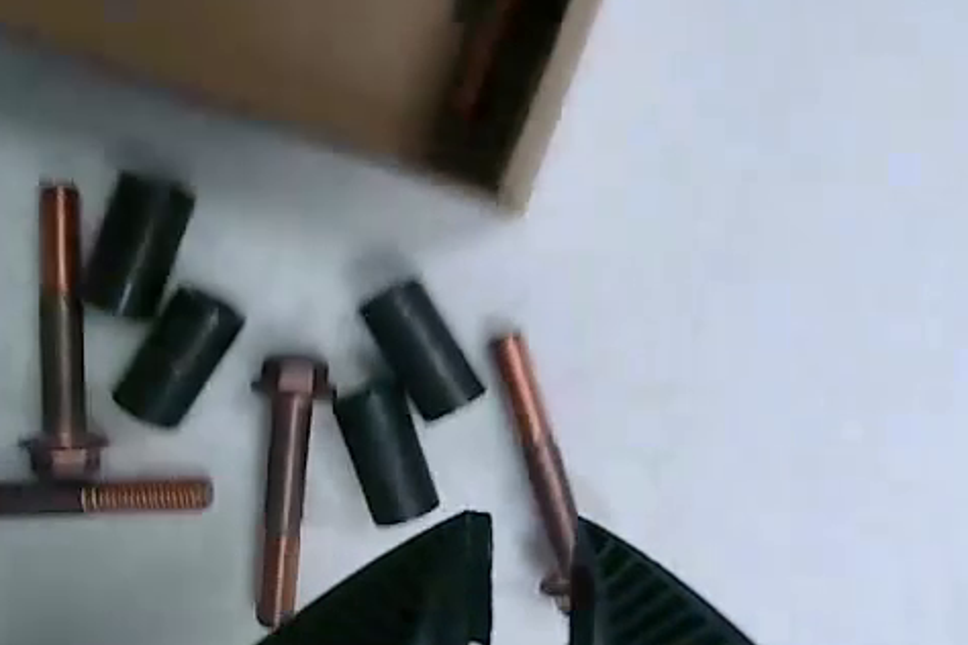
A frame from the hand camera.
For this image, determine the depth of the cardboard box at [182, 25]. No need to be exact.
22 cm
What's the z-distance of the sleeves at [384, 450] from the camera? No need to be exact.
22 cm
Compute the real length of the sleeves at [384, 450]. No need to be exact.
3 cm
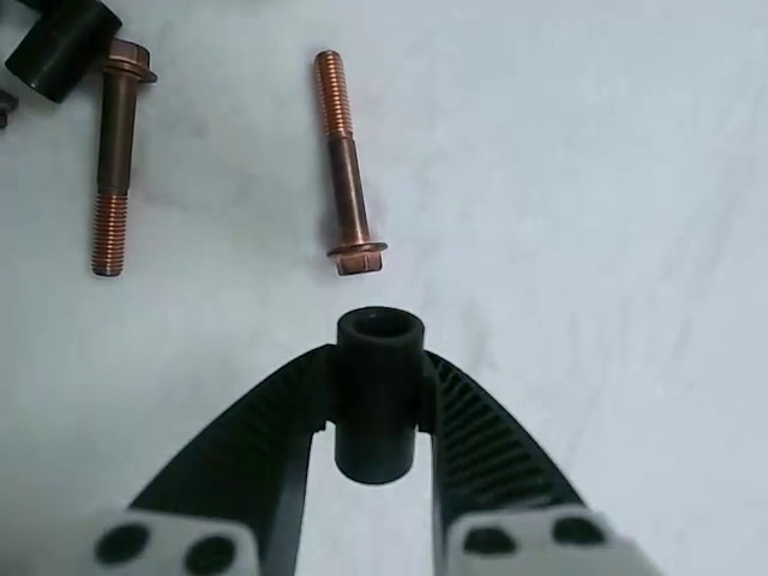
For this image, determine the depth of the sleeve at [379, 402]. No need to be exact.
13 cm
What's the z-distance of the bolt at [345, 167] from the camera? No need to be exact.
18 cm
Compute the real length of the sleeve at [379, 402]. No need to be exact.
4 cm
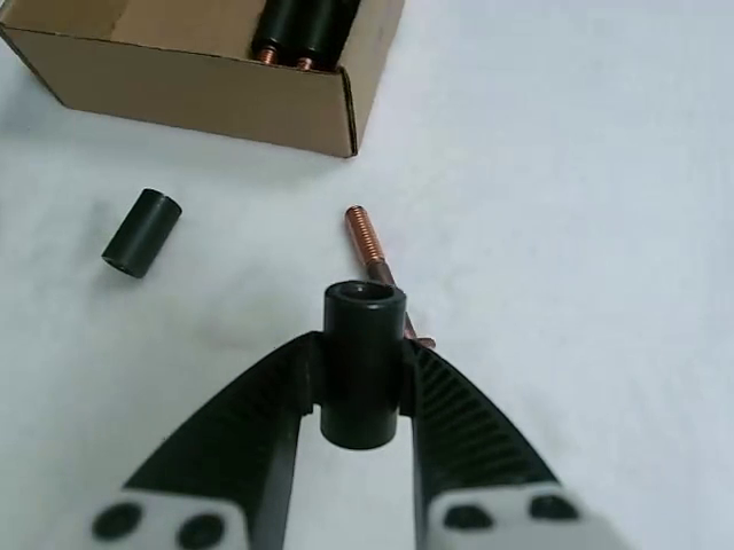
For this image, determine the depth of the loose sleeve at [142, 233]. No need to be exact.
21 cm
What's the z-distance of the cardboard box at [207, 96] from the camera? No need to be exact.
22 cm
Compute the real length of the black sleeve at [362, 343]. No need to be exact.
4 cm
